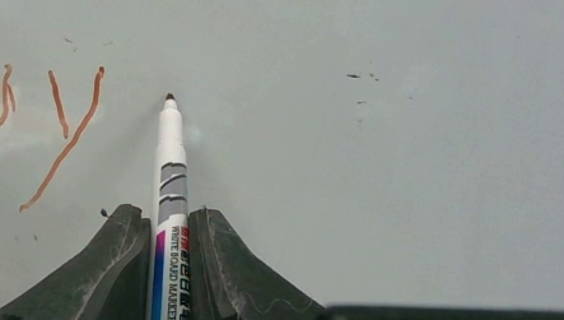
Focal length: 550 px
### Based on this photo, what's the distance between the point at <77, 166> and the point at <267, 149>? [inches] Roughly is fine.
3

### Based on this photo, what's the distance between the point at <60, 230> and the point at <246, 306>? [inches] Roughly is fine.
6

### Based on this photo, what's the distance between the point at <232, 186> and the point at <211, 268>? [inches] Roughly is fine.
5

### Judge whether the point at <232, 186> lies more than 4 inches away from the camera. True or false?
true

